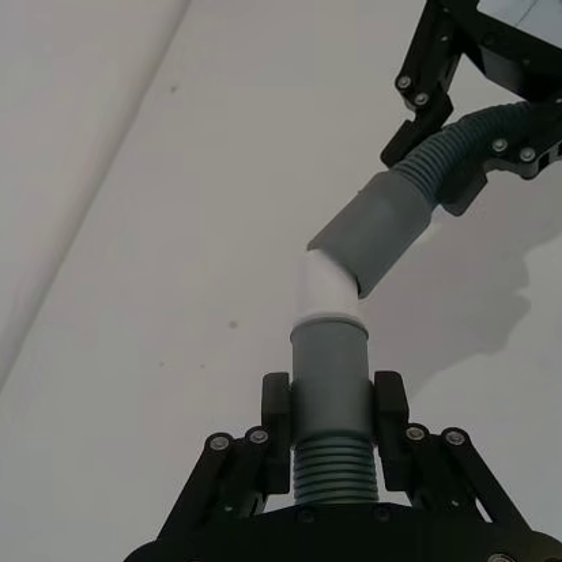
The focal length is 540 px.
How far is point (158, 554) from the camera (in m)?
0.10
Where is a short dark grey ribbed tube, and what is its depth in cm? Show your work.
Location: (334, 459)
Edge pixels: (293, 411), (370, 410)
Apparent span = sqrt((370 - 293)**2 + (411 - 410)**2) = 77 px
Physical span ~ 2.1 cm
Distance from the camera = focal length * physical span / apparent span = 540 * 2.1 / 77 = 14.7 cm
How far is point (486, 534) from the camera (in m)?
0.10
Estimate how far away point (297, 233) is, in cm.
31.9
